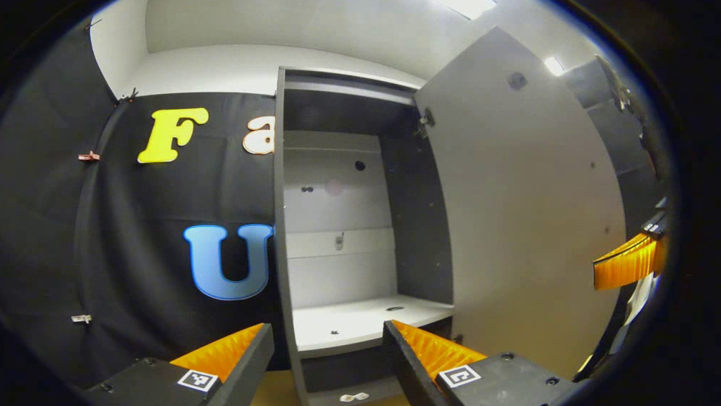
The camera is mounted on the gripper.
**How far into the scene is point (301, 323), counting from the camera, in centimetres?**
43 cm

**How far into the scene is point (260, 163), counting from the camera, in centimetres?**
81 cm

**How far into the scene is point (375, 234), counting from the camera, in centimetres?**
71 cm

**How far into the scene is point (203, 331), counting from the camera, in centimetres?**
53 cm

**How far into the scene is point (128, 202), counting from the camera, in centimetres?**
52 cm

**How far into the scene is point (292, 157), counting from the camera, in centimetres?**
69 cm

